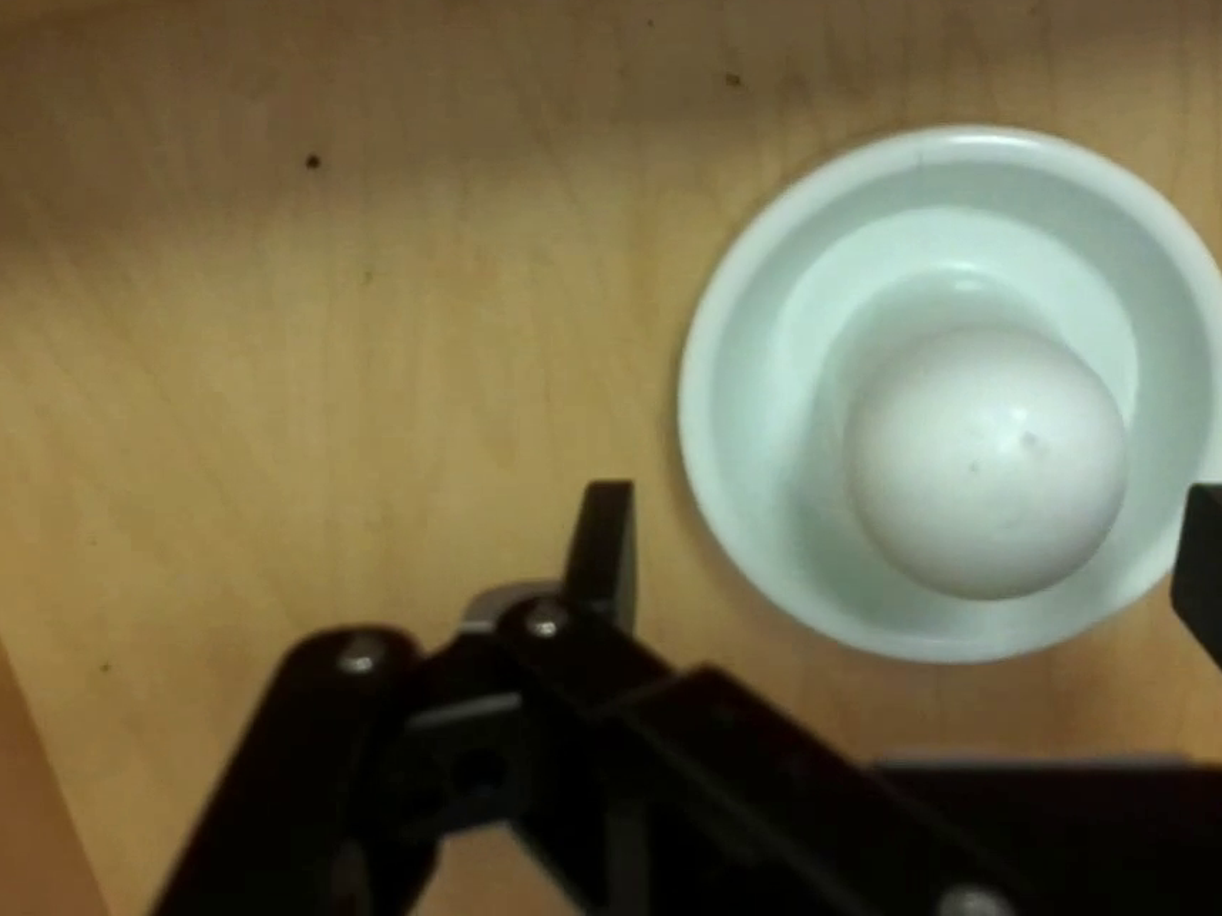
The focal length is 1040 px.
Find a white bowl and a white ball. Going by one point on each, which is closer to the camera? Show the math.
White bowl: at (973, 234), depth ≈ 19.3 cm
White ball: at (984, 460), depth ≈ 14.9 cm
Depths: 14.9 < 19.3
Closer: white ball
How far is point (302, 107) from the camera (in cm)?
20.1
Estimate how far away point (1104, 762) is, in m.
0.097
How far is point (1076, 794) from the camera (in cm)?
9.2
